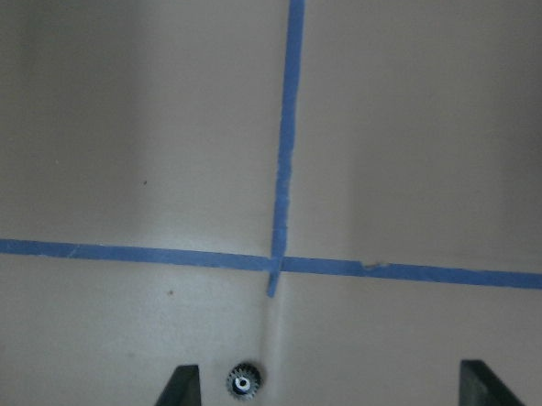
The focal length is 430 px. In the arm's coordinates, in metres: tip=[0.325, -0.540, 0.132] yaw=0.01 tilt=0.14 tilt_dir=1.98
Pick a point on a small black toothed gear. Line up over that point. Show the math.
Small black toothed gear: pixel (243, 380)
Where the gripper would land: (324, 309)
Gap right in the picture ~ -0.054 m
Gap up in the picture ~ -0.046 m
Picture right, in the arm's axes = (cos(yaw), sin(yaw)) = (cos(0.01), sin(0.01)) = (1.000, 0.010)
Picture up, in the arm's axes = (-sin(yaw), cos(yaw)) = (-0.010, 1.000)
Move = gap right * picture right + gap up * picture up = -0.054 * (1.000, 0.010) + (-0.046) * (-0.010, 1.000) = (-0.054, -0.047) m
New position = tip + move = (0.325, -0.540) + (-0.054, -0.047) = (0.271, -0.587) m
Distance to move = sqrt((-0.054)**2 + (-0.047)**2) = 0.072 m
Lined up before moving (within 0.02 m)? 0.072 >= 0.02, so no
